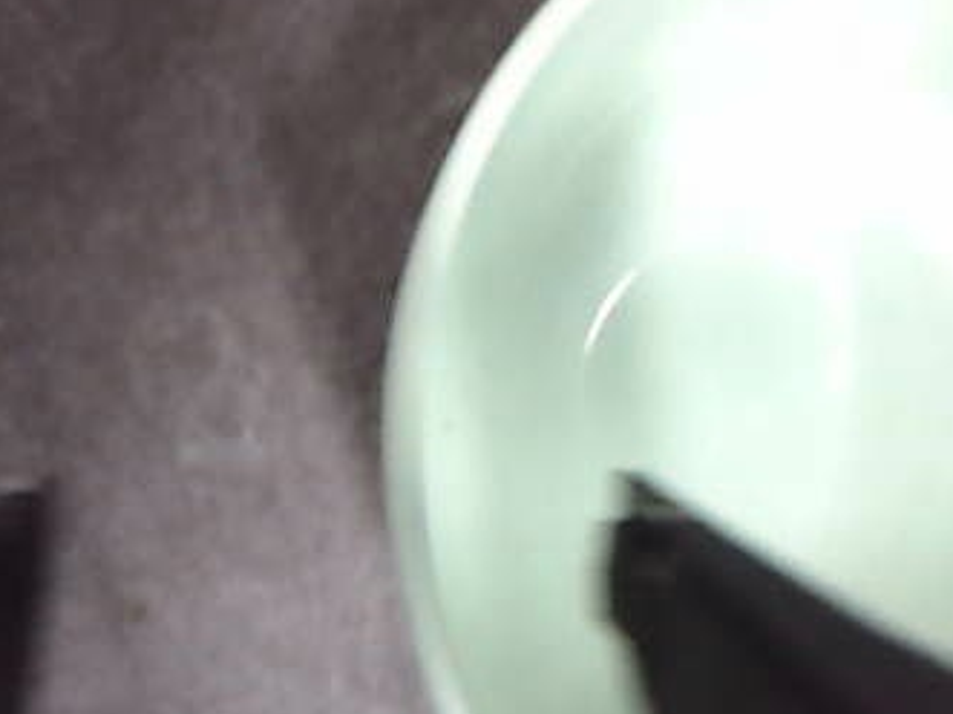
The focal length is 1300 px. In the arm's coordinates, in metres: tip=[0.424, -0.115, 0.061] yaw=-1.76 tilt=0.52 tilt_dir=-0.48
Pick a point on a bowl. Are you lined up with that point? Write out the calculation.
Bowl: pixel (830, 312)
Where the gripper would land: (271, 498)
Offset right in the image ≈ 0.082 m
Offset up in the image ≈ 0.027 m
Image right, in the arm's axes = (cos(yaw), sin(yaw)) = (cos(-1.76), sin(-1.76)) = (-0.188, -0.982)
Image up, in the arm's axes = (-sin(yaw), cos(yaw)) = (0.982, -0.188)
Move = offset right * image right + offset up * image up = 0.082 * (-0.188, -0.982) + 0.027 * (0.982, -0.188) = (0.011, -0.086) m
Goal = tip + move = (0.424, -0.115) + (0.011, -0.086) = (0.435, -0.201) m
Length of the move = sqrt(0.011^2 + (-0.086)^2) = 0.087 m
Lined up (within 0.02 m)? 0.087 >= 0.02, so no
